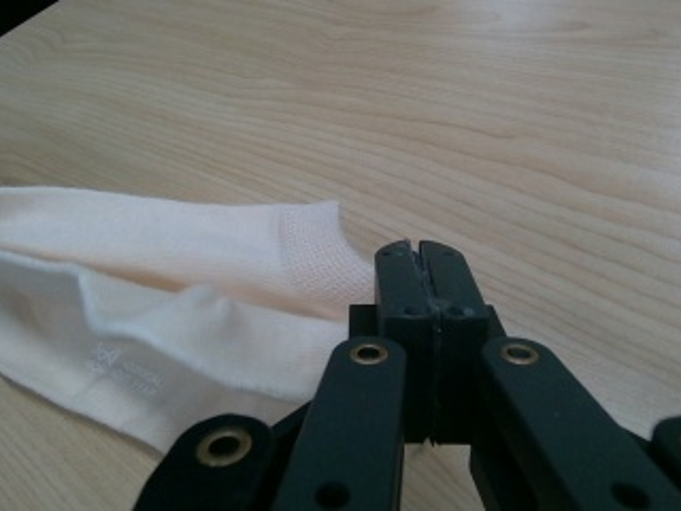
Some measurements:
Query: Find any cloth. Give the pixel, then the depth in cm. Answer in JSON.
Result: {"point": [162, 288], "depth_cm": 17.4}
